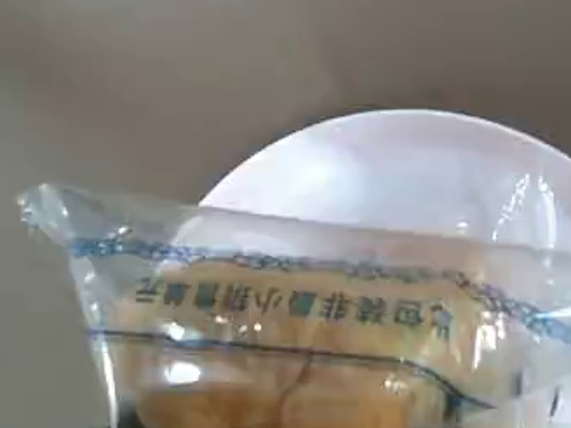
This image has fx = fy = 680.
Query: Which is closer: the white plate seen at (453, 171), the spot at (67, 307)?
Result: Of the white plate seen at (453, 171) and the spot at (67, 307), nearest the camera position is the white plate seen at (453, 171).
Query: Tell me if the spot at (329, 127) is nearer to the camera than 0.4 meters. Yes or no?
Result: Yes
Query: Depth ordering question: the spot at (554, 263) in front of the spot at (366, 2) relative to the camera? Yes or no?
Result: Yes
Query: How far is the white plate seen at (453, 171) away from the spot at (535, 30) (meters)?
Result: Going straight from the white plate seen at (453, 171) to the spot at (535, 30) covers 0.06 meters.
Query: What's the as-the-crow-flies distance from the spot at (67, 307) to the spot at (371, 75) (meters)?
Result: Between the spot at (67, 307) and the spot at (371, 75), the distance is 0.15 meters.
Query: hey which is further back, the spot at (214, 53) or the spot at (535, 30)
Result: Between the spot at (214, 53) and the spot at (535, 30), the object deeper in the scene is the spot at (214, 53).
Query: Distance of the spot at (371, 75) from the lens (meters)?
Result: The scene depth at the spot at (371, 75) is 0.23 meters.
